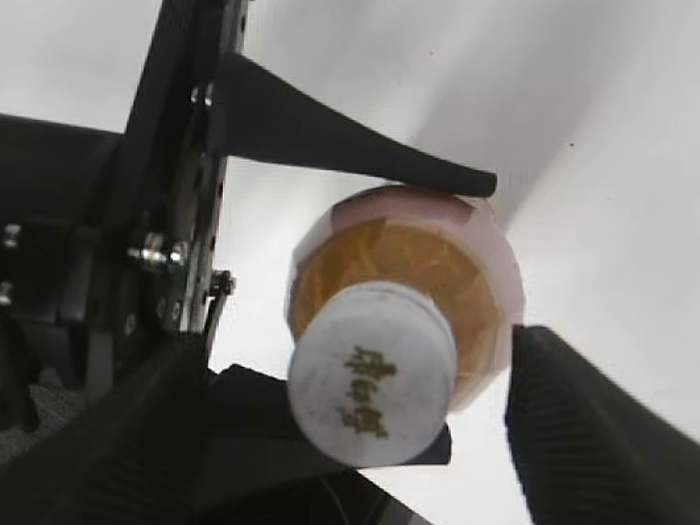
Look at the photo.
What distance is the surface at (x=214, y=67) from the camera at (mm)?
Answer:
Around 169 mm.
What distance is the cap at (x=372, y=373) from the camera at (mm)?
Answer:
Around 111 mm.
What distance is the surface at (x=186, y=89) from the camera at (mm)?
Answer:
Around 162 mm.
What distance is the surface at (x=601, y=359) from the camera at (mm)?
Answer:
Around 313 mm.
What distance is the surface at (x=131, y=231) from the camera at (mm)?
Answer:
Around 146 mm.
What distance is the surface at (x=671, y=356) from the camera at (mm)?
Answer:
Around 305 mm.
